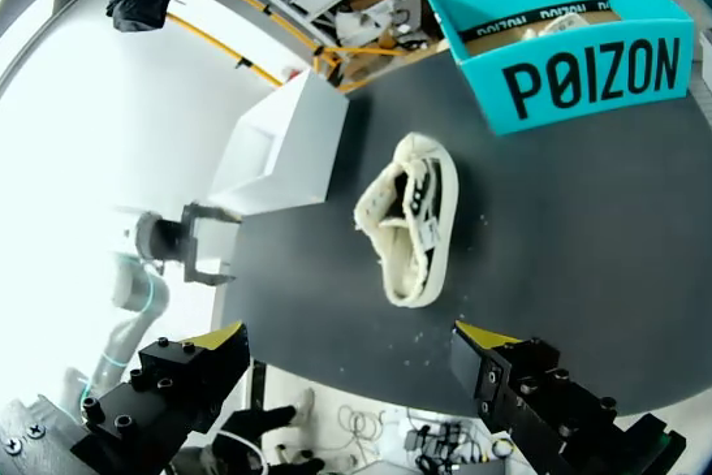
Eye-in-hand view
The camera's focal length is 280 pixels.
Compared with panning right, does panning the camera left carry more or less chance of the teal shoebox blocking the middle of the view?
Answer: Less
After a quarter turn to the right, which edge would the teal shoebox be closer to, the top or bottom?
Answer: Bottom
Plotting raw top-origin pixel (x, y) centers on a standard y-up chart, which point sits nearer the chart's top, the teal shoebox or the shoe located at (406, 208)?
Answer: The shoe
In a NumPy image array indexed as img[row, col] with row 0 at the top, is the row index of the shoe larger than that of the teal shoebox?
Answer: Yes
